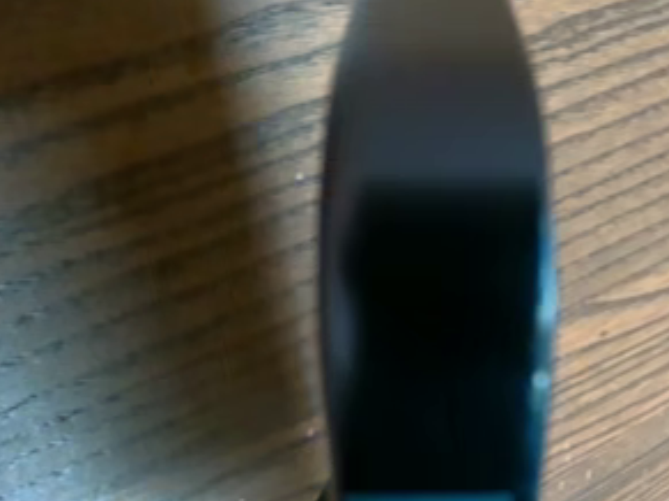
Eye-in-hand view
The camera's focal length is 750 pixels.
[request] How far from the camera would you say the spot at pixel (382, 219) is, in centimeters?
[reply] The depth is 4 cm.
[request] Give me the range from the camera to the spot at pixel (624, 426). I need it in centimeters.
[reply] The camera is 24 cm from the spot at pixel (624, 426).
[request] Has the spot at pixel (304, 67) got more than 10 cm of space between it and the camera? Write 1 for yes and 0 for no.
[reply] 1
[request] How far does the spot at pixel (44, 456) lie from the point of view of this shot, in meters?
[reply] It's about 0.14 m away.
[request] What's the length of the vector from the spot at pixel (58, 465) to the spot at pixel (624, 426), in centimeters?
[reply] Somewhere around 17 cm.
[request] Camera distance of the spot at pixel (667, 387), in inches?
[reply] 10 in.
